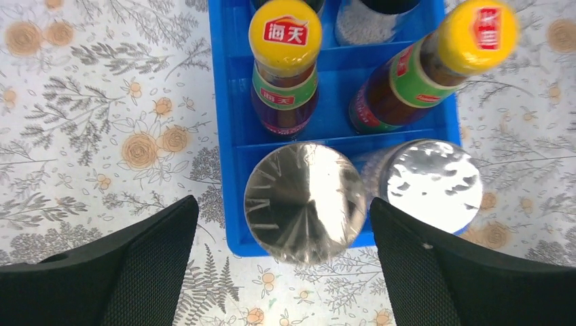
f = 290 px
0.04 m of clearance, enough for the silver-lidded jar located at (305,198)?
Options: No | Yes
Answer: No
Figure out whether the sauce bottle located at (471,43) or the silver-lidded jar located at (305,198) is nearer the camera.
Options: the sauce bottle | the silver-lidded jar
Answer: the sauce bottle
